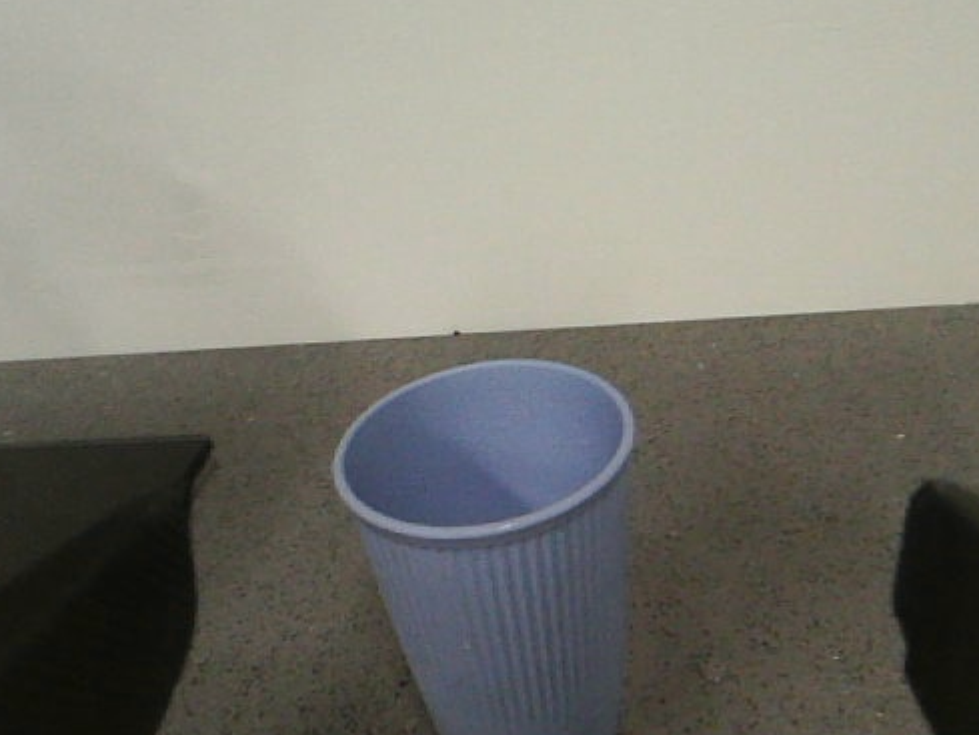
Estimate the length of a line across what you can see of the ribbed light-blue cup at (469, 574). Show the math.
Actual size ~ 6.8 cm
Endpoints: (375, 574), (625, 574)
Size in the image = 625 - 375 = 250 px
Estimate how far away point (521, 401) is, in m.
0.30
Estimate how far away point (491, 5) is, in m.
0.48
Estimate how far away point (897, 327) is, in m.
0.51
